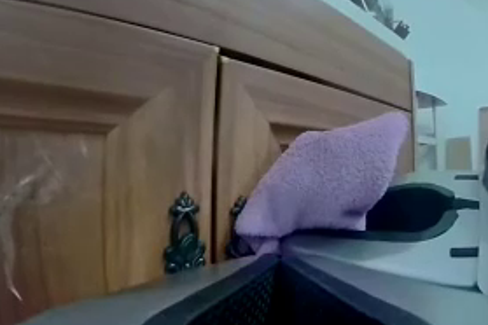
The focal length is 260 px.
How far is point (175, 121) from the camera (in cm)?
12.3
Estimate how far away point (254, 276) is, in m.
0.085
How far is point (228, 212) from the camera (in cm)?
13.9
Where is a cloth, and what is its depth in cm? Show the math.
Position in the image: (331, 175)
Edge pixels: (311, 131), (334, 228)
Size in the image = sqrt((334 - 311)^2 + (228 - 131)^2) = 100 px
Actual size ≈ 5.0 cm
Distance from the camera = focal length * actual size / size in the image = 260 * 5.0 / 100 = 13.0 cm
